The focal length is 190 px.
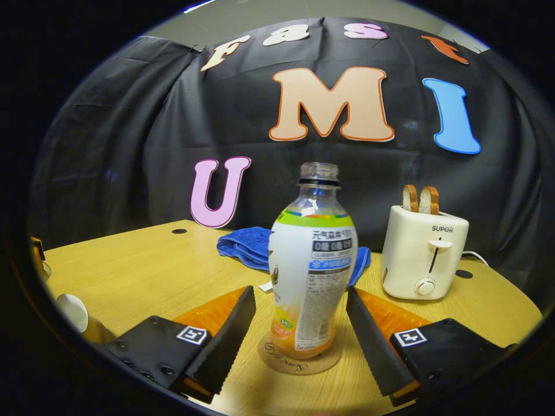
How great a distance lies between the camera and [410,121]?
1.332ft

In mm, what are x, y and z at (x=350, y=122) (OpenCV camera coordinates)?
(208, -297, 475)

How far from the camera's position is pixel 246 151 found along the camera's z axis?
0.662m

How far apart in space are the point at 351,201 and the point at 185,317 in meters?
0.540

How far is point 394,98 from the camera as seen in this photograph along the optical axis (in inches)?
16.01

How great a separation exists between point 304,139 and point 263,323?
21.65 inches

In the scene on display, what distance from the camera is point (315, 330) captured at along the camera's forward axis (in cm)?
11.4

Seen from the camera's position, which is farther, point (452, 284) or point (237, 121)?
point (237, 121)

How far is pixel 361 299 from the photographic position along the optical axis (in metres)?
0.111

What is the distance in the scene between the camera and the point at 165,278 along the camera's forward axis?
29.7 centimetres

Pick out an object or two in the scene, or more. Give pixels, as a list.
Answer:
- water bottle [311, 277]
- coaster [299, 364]

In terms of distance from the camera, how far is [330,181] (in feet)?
0.387

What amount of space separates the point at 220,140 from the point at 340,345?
828mm

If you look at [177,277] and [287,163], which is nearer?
[177,277]

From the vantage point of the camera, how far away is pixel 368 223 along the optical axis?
520 mm

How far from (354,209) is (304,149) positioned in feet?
0.867

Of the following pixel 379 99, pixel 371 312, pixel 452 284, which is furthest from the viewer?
pixel 379 99

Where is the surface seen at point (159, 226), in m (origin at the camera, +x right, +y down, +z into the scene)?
(-0.497, 0.080, 0.658)
